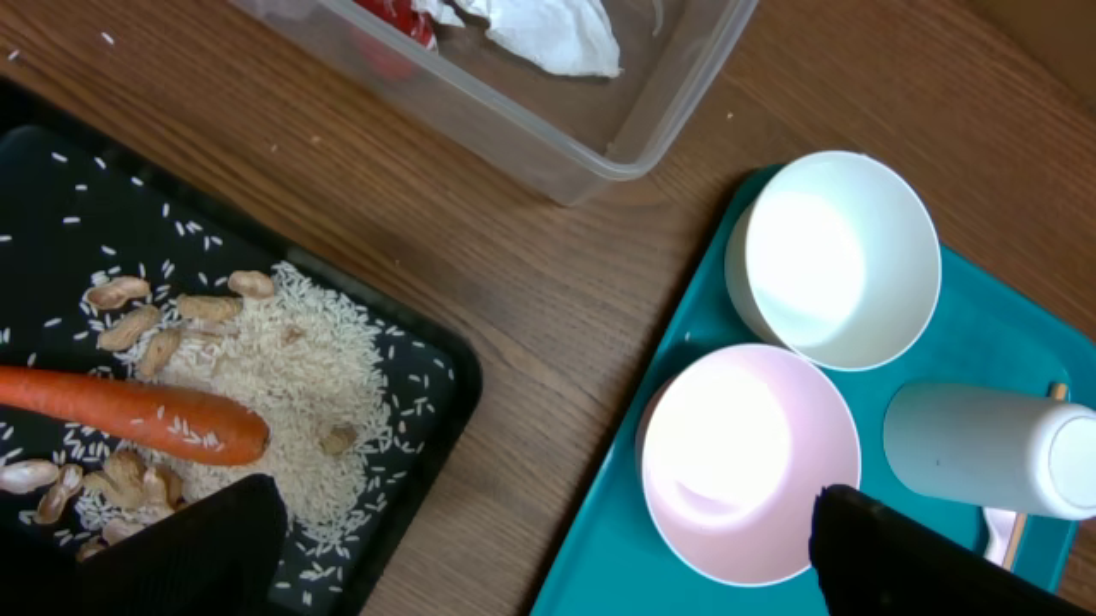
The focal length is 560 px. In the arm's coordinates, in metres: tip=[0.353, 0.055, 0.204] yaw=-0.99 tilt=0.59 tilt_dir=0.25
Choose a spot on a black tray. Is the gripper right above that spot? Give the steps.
Black tray: pixel (52, 255)
Spot straight below the gripper: (465, 407)
Gap right in the picture ≈ -0.199 m
Gap up in the picture ≈ 0.072 m
Picture right, in the arm's axes = (cos(yaw), sin(yaw)) = (cos(-0.99), sin(-0.99)) = (0.549, -0.836)
Picture up, in the arm's axes = (-sin(yaw), cos(yaw)) = (0.836, 0.549)
Move = gap right × picture right + gap up × picture up = -0.199 × (0.549, -0.836) + 0.072 × (0.836, 0.549) = (-0.049, 0.206) m
New position = tip + move = (0.353, 0.055) + (-0.049, 0.206) = (0.304, 0.261) m
Distance to move = √((-0.049)² + 0.206²) = 0.212 m
Lined up (within 0.02 m)? 0.212 ≥ 0.02, so no
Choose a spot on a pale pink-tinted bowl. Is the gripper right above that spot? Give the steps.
Pale pink-tinted bowl: pixel (747, 442)
Spot straight below the gripper: (465, 407)
Gap right in the picture ≈ 0.164 m
Gap up in the picture ≈ -0.022 m
Picture right, in the arm's axes = (cos(yaw), sin(yaw)) = (cos(-0.99), sin(-0.99)) = (0.549, -0.836)
Picture up, in the arm's axes = (-sin(yaw), cos(yaw)) = (0.836, 0.549)
Move = gap right × picture right + gap up × picture up = 0.164 × (0.549, -0.836) + (-0.022) × (0.836, 0.549) = (0.072, -0.149) m
New position = tip + move = (0.353, 0.055) + (0.072, -0.149) = (0.425, -0.094) m
Distance to move = √(0.072² + (-0.149)²) = 0.165 m
Lined up (within 0.02 m)? 0.165 ≥ 0.02, so no
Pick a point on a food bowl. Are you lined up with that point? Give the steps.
Food bowl: pixel (834, 245)
Spot straight below the gripper: (465, 407)
Gap right in the picture ≈ 0.226 m
Gap up in the picture ≈ 0.099 m
Picture right, in the arm's axes = (cos(yaw), sin(yaw)) = (cos(-0.99), sin(-0.99)) = (0.549, -0.836)
Picture up, in the arm's axes = (-sin(yaw), cos(yaw)) = (0.836, 0.549)
Move = gap right × picture right + gap up × picture up = 0.226 × (0.549, -0.836) + 0.099 × (0.836, 0.549) = (0.207, -0.135) m
New position = tip + move = (0.353, 0.055) + (0.207, -0.135) = (0.560, -0.080) m
Distance to move = √(0.207² + (-0.135)²) = 0.247 m
Lined up (within 0.02 m)? 0.247 ≥ 0.02, so no
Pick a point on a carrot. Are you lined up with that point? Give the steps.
Carrot: pixel (115, 408)
Spot straight below the gripper: (465, 407)
Gap right in the picture ≈ -0.158 m
Gap up in the picture ≈ 0.001 m
Picture right, in the arm's axes = (cos(yaw), sin(yaw)) = (cos(-0.99), sin(-0.99)) = (0.549, -0.836)
Picture up, in the arm's axes = (-sin(yaw), cos(yaw)) = (0.836, 0.549)
Move = gap right × picture right + gap up × picture up = -0.158 × (0.549, -0.836) + 0.001 × (0.836, 0.549) = (-0.086, 0.133) m
New position = tip + move = (0.353, 0.055) + (-0.086, 0.133) = (0.267, 0.188) m
Distance to move = √((-0.086)² + 0.133²) = 0.158 m
Lined up (within 0.02 m)? 0.158 ≥ 0.02, so no
